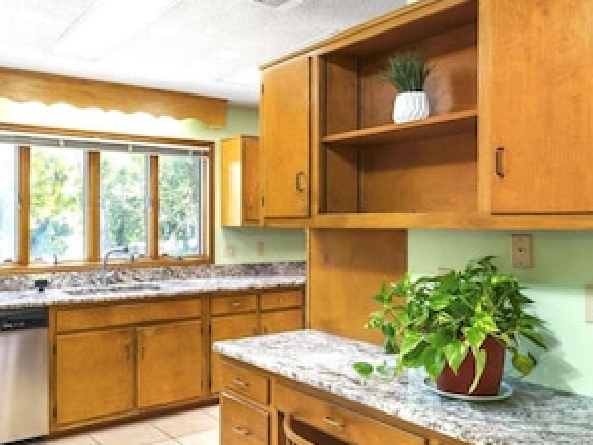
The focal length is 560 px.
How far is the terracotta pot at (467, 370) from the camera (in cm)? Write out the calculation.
Edge pixels: (435, 379), (503, 379)
Actual size ≈ 21.0 cm
Size in the image = 503 - 435 = 68 px
Depth = focal length × actual size / size in the image = 560 × 21.0 / 68 = 172.9 cm
